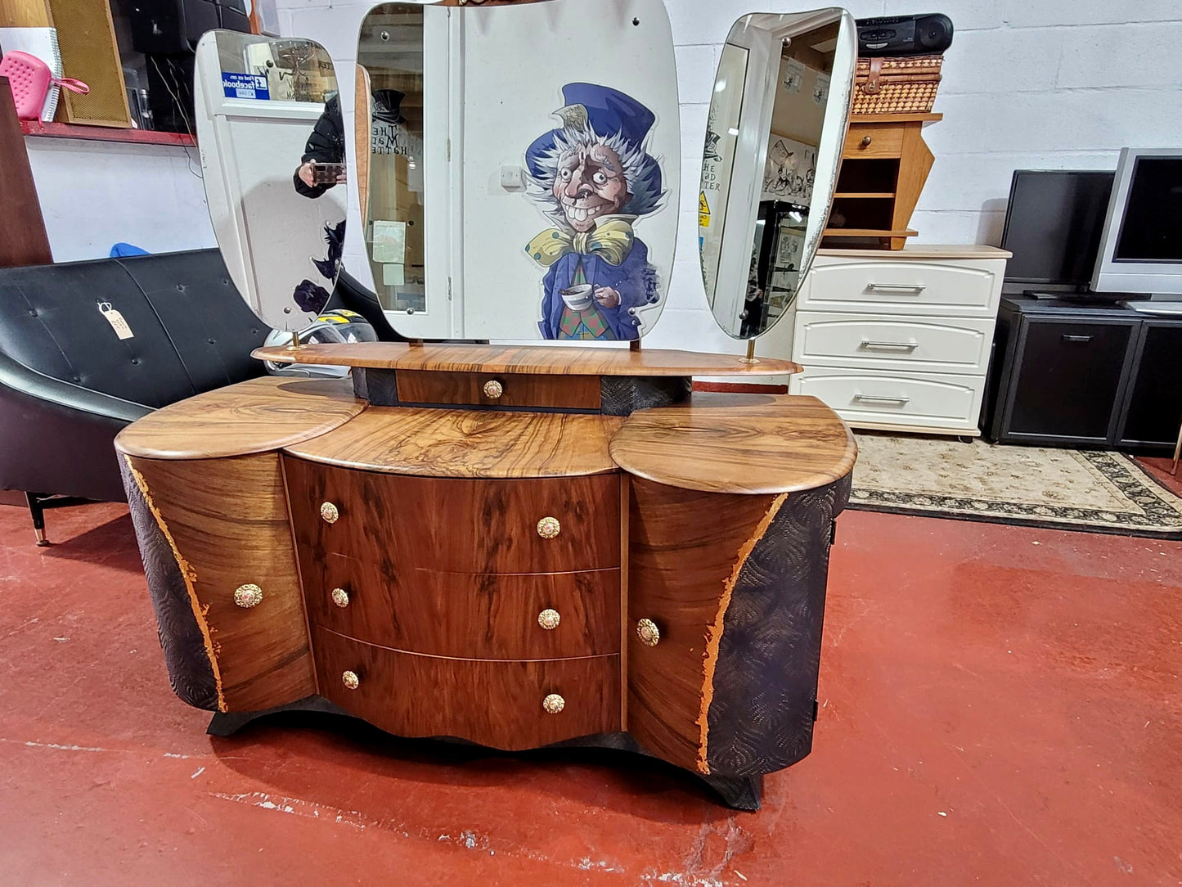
Query: Along the viewing direction, how far away is the spot at 409,155?
Result: ~1.68m
Query: Could you tell me how far apart the wicker basket located at 896,84 and the dark wooden sideboard located at 500,550 really are?
Result: ~2.39m
Query: Which one's nearer, the dark wooden sideboard located at 500,550 or the wicker basket located at 896,84?
Result: The dark wooden sideboard
Query: How far are the spot at 889,2 and the spot at 409,155 from each other?
Result: ~2.37m
Query: Tell me the distance between the camera and the spot at 889,2.
Result: ~3.17m
Query: How far is the spot at 147,112 from where the picture was taken?
Result: ~3.19m
Query: What is the depth value of the spot at 955,168?
Result: ~3.31m
